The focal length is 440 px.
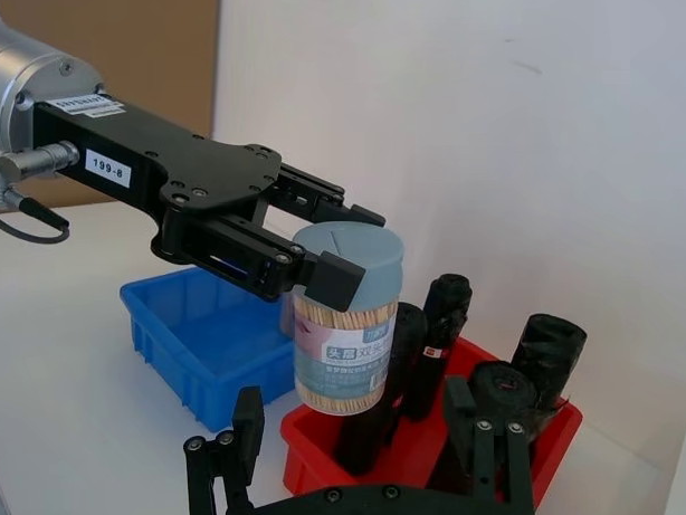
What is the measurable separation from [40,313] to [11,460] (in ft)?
0.63

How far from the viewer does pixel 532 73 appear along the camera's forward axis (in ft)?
1.54

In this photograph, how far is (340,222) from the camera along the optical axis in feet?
0.67

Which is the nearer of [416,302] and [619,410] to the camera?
[619,410]

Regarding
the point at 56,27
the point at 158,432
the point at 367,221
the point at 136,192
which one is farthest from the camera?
the point at 56,27

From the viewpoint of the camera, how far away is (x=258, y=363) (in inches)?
15.34

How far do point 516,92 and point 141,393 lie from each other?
50.2cm

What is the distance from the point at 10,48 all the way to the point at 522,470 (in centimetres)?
23.8

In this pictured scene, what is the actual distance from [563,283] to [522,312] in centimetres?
6.3

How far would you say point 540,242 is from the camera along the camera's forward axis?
50.1 centimetres

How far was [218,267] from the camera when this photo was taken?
0.16m

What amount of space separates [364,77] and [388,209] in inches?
7.37

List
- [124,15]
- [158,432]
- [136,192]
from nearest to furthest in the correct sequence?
[136,192], [158,432], [124,15]

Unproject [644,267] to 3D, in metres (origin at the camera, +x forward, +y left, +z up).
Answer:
(0.436, -0.301, -0.010)

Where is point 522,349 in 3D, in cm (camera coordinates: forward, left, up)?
(36.0, -14.7, -7.5)

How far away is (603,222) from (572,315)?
11.0cm

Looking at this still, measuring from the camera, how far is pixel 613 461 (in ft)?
1.51

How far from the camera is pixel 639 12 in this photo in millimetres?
396

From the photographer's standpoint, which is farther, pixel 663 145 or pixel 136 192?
pixel 663 145

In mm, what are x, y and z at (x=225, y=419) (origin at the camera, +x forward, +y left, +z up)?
(394, 106, -146)

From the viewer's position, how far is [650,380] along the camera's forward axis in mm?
454

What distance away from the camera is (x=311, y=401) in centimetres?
20.5
